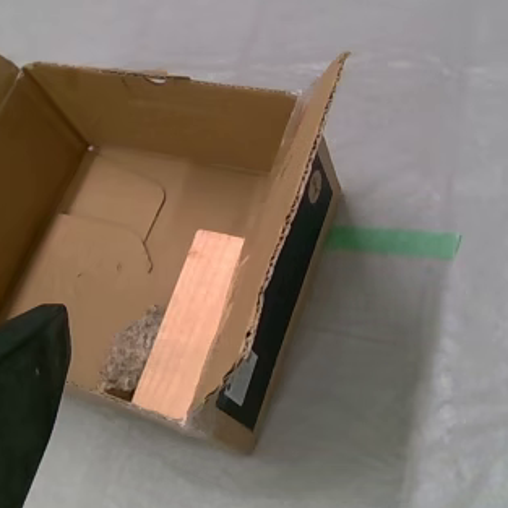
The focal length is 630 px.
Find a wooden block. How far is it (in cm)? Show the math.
Pixel: (190, 322)
Endpoints: (157, 413), (222, 235)
Size in pixels = √((222 - 157)² + (413 - 235)²) = 189 px
Real size ≈ 11.9 cm
Depth = focal length × real size / size in pixels = 630 × 11.9 / 189 = 39.7 cm
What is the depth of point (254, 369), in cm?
36.8
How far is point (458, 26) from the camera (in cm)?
51.2
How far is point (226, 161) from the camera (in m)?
0.48
